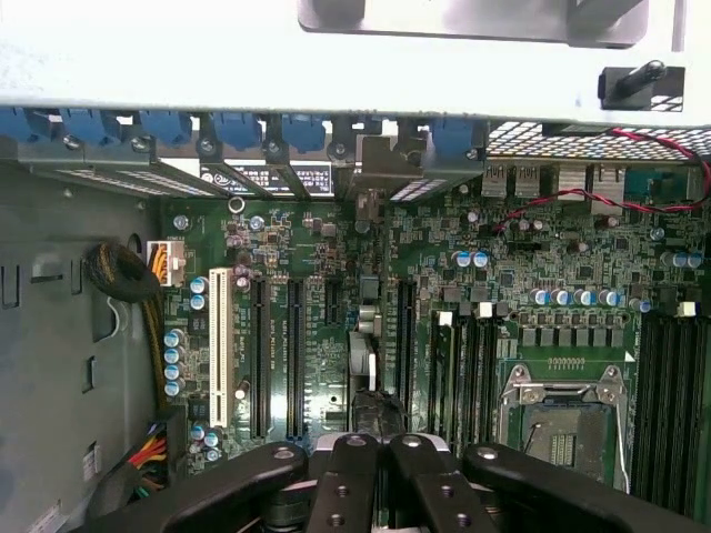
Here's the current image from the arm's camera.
From the surface at column 51, row 27 to the motherboard @ column 332, row 332 it is nineteen centimetres.
From where the picture was taken, the surface at column 541, row 310 is about twenty-five centimetres away.
Seen from the camera, of the surface at column 51, row 27 and the surface at column 684, row 242 the further one is the surface at column 684, row 242.
